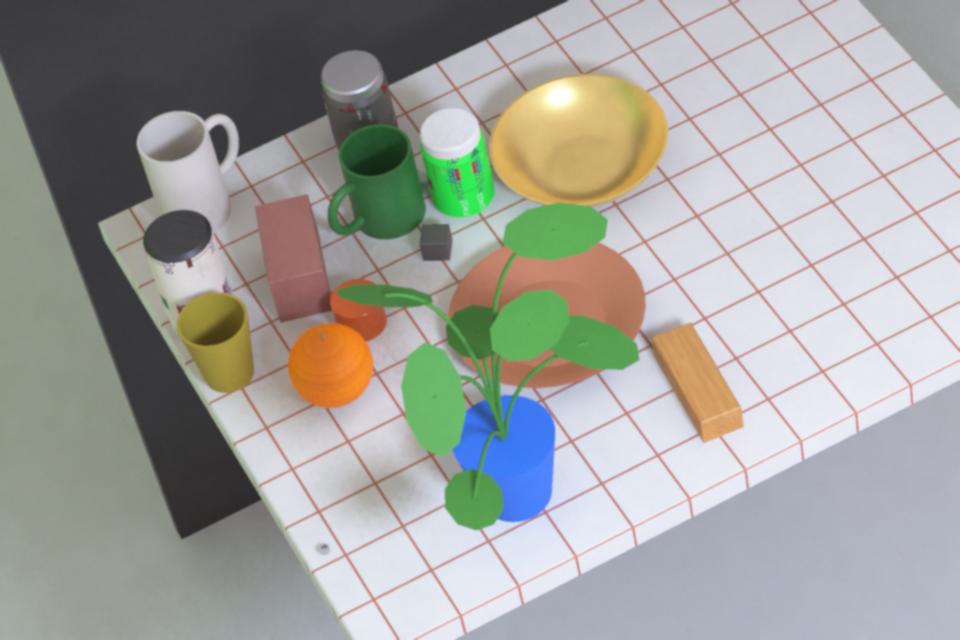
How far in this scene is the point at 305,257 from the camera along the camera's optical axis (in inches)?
116.61

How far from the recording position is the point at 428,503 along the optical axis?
282.7 centimetres

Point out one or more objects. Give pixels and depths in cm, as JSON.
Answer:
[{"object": "block", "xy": [436, 242], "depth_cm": 299.5}]

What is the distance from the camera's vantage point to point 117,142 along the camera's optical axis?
329.5cm

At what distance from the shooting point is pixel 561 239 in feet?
8.385

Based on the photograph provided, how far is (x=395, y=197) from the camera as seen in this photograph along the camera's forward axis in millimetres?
3001

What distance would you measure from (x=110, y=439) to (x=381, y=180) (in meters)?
1.019

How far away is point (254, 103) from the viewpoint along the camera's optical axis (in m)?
3.351

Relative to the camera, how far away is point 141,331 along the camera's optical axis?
3500 mm

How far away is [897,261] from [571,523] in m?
0.414

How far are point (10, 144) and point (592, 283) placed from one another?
59.27 inches

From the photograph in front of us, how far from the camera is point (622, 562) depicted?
3.651 m

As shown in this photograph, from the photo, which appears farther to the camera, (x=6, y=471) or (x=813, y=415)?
(x=6, y=471)

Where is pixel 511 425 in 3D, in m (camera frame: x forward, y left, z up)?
(2.763, -0.028, -0.093)

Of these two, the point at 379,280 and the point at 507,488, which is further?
the point at 379,280

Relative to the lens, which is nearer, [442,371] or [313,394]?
[442,371]

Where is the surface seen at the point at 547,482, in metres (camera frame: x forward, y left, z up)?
(2.774, -0.060, -0.144)

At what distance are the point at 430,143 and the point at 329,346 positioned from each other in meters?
0.239
